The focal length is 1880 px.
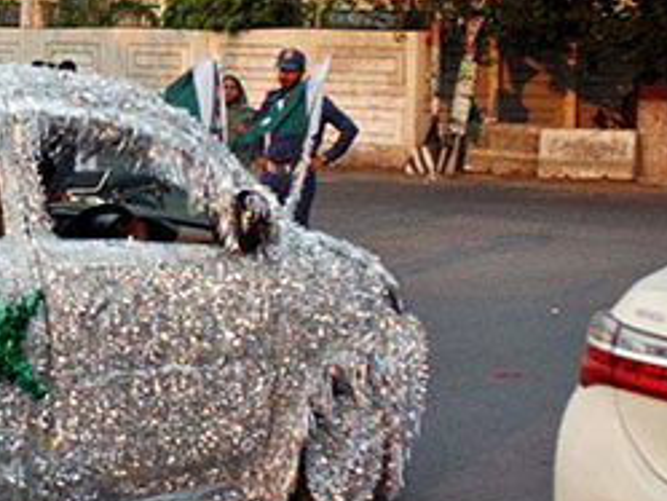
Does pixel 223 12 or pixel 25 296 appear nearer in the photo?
pixel 25 296

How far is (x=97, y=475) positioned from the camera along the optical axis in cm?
612

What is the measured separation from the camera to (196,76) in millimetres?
15493

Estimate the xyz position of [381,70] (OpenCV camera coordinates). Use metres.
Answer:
(0.94, -3.52, 37.06)

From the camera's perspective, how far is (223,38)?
3902 centimetres

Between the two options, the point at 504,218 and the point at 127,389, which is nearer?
the point at 127,389

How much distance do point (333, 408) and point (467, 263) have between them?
11.6 meters

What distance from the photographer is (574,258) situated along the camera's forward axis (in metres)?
19.4

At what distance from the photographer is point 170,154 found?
666 cm

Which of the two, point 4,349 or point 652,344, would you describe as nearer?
point 652,344

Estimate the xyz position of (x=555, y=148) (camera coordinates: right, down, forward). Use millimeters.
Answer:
(3998, -1850, 34526)

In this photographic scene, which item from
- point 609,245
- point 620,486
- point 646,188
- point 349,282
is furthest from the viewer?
point 646,188

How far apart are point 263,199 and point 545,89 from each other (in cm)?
3178

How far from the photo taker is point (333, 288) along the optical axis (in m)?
7.12

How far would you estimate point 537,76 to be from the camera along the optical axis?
1494 inches

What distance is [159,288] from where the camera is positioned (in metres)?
6.32

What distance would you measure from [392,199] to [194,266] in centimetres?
2142

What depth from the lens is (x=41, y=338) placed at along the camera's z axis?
231 inches

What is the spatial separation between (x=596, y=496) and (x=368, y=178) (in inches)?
1152

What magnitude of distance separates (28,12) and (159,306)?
63.4m

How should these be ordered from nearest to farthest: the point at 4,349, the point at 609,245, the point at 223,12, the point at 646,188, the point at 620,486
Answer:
the point at 620,486
the point at 4,349
the point at 609,245
the point at 646,188
the point at 223,12

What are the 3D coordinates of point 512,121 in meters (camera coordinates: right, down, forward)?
(3.59, -2.60, 38.35)

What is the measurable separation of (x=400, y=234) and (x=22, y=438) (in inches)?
636
